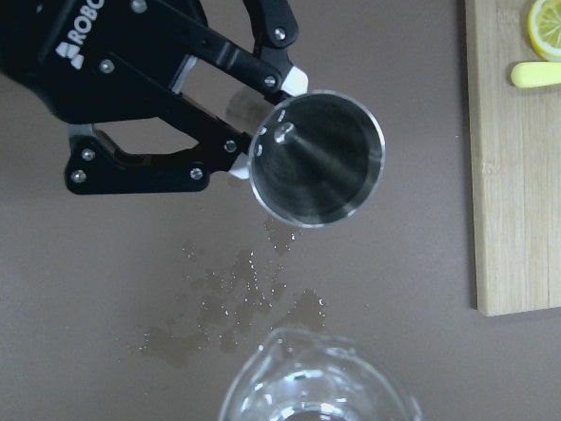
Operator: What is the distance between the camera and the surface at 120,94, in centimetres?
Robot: 15.9 cm
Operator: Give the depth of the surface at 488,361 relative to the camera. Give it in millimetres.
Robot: 454 mm
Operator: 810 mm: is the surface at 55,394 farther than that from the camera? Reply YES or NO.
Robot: NO
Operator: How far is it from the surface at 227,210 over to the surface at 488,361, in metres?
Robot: 0.306 m
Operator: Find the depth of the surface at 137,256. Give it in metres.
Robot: 0.401 m
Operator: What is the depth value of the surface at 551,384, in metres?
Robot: 0.465 m
